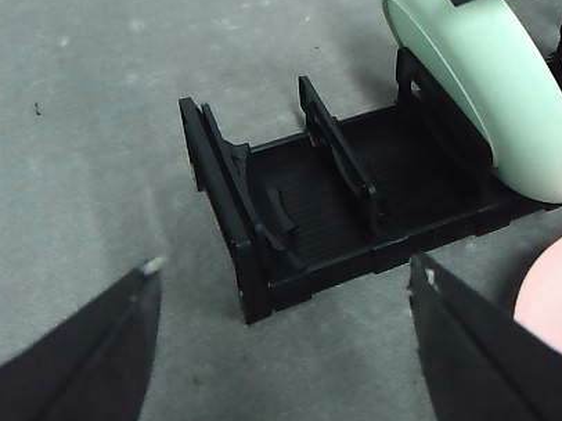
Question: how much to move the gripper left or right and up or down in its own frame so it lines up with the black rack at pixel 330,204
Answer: Right by 2.8 centimeters, then down by 12.5 centimeters.

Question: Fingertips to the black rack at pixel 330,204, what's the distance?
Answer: Around 29.9 centimeters.

